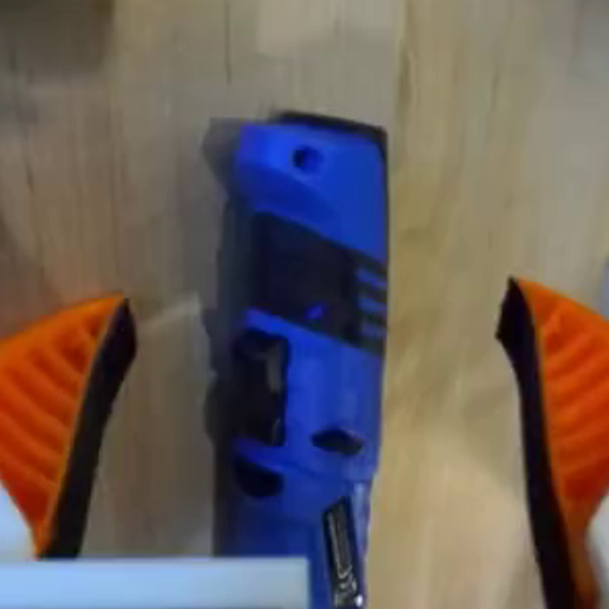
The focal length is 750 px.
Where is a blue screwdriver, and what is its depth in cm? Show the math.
Location: (299, 340)
Opposite edges: (230, 385), (382, 389)
Apparent size = sqrt((382 - 230)^2 + (389 - 385)^2) = 152 px
Actual size ≈ 4.4 cm
Depth = focal length * actual size / apparent size = 750 * 4.4 / 152 = 21.7 cm
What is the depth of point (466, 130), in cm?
25.8
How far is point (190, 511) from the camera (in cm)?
24.4
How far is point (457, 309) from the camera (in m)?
0.29
